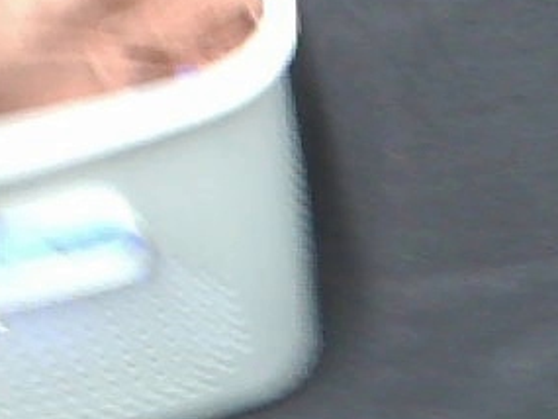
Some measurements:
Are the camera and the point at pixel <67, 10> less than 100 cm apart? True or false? true
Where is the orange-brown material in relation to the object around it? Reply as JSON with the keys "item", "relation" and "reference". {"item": "orange-brown material", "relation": "in", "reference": "pale plastic basket"}
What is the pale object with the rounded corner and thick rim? It is a plastic basket or bin.
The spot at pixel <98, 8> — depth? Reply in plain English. The depth is 52.9 cm.
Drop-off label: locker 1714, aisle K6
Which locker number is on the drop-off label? Locker 1714
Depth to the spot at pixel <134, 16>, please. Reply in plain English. The camera is 52.4 cm from the spot at pixel <134, 16>.
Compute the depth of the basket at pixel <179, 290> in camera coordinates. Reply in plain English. About 38.9 cm from the camera.
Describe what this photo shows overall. A blurry close-up shows the corner of a pale plastic basket with a thick white rim. Something orange-brown is visible inside it, and a light blue patch shows at an opening in its side. The surface around it is plain dark grey.
